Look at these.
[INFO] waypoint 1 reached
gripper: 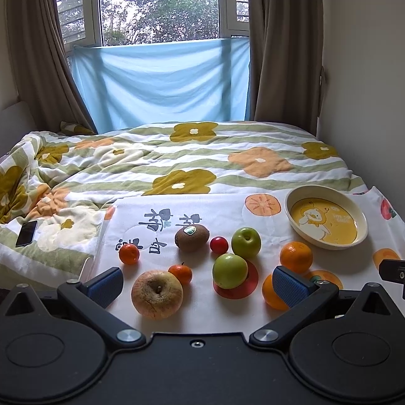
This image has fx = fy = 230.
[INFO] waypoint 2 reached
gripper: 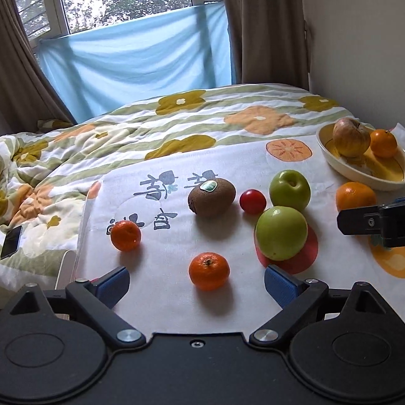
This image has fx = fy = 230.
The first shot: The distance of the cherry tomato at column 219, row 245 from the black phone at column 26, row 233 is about 29.4 inches.
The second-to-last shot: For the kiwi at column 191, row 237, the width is 2.4 inches.
